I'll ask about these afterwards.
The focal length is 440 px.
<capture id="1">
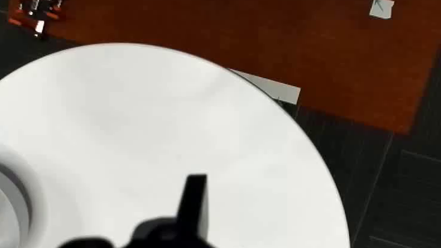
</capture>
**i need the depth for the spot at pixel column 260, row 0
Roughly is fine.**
about 1.3 meters

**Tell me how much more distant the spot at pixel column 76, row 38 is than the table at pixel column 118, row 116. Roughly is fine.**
about 0.8 meters

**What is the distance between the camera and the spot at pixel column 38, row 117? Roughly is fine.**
about 0.6 meters

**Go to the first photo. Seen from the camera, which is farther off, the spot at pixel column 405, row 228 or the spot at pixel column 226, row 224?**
the spot at pixel column 405, row 228

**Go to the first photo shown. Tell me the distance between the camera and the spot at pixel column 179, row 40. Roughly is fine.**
about 1.3 meters

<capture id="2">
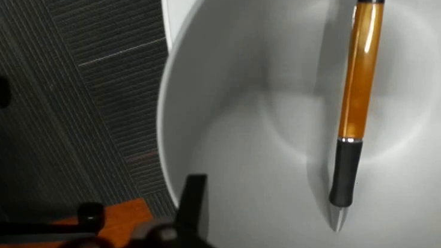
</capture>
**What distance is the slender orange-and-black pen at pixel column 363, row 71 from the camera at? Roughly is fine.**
about 0.2 meters

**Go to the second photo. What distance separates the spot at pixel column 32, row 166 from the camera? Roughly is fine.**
about 1.1 meters

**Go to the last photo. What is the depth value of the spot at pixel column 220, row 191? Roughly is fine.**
about 0.2 meters

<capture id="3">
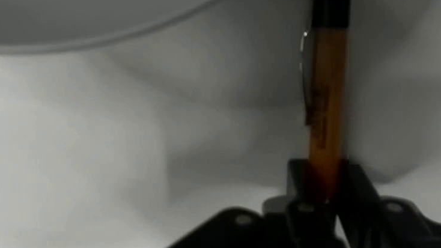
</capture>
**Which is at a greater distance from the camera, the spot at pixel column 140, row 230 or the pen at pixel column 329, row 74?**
the spot at pixel column 140, row 230

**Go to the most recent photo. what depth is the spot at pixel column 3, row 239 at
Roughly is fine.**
about 0.2 meters

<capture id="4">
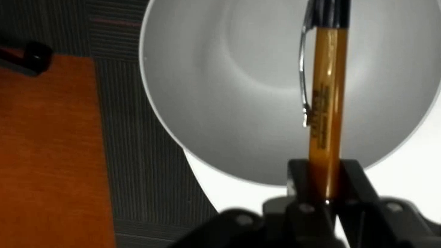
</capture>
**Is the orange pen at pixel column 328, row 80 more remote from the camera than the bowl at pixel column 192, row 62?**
no

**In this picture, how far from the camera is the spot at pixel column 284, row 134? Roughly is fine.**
about 0.3 meters

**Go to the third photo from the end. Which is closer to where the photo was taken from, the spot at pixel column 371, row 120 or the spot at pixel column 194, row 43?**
the spot at pixel column 194, row 43

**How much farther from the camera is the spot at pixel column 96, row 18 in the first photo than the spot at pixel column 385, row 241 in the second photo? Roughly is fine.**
1.1 meters

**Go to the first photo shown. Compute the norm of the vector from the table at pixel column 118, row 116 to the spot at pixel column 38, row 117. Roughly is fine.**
about 0.1 meters

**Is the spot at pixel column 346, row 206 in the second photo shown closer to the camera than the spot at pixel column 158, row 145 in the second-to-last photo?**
no

